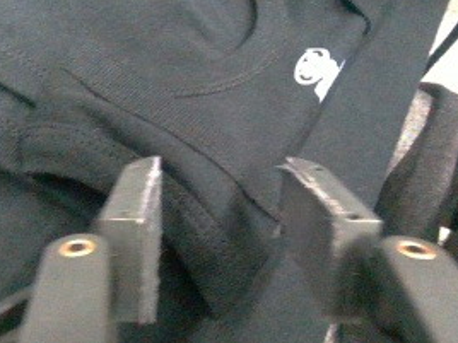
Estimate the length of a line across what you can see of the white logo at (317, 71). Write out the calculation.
Physical size: about 1.7 cm
Opposite edges: (299, 60), (332, 81)
Size in the image = sqrt((332 - 299)^2 + (81 - 60)^2) = 39 px
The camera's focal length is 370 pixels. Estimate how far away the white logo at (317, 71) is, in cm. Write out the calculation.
Distance = focal length * physical size / size in the image = 370 * 1.7 / 39 = 16.1 cm
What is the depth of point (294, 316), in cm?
13.0
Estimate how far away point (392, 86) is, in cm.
18.8
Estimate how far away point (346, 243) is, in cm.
7.4
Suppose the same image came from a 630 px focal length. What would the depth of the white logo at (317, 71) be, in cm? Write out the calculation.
Distance = focal length * physical size / size in the image = 630 * 1.7 / 39 = 27.5 cm
